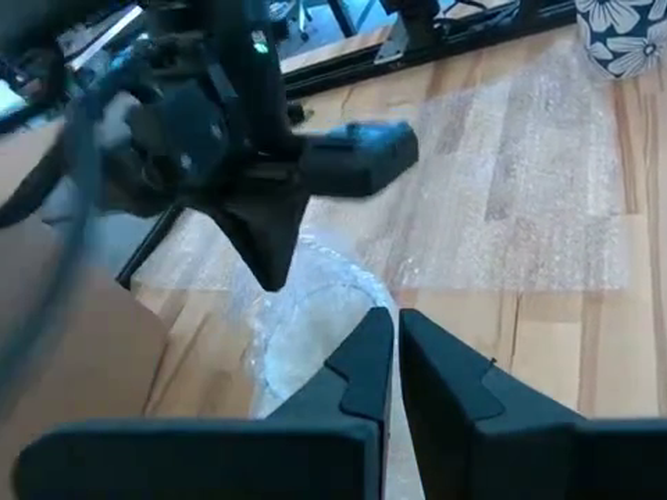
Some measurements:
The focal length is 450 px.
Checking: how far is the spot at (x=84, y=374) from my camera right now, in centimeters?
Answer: 42.1
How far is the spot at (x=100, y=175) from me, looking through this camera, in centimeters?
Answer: 17.6
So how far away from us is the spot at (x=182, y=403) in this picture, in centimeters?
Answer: 46.0
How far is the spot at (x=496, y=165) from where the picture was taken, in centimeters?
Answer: 46.0
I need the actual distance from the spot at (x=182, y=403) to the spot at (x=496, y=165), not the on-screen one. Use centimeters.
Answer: 40.4
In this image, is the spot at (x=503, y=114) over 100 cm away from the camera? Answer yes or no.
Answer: no
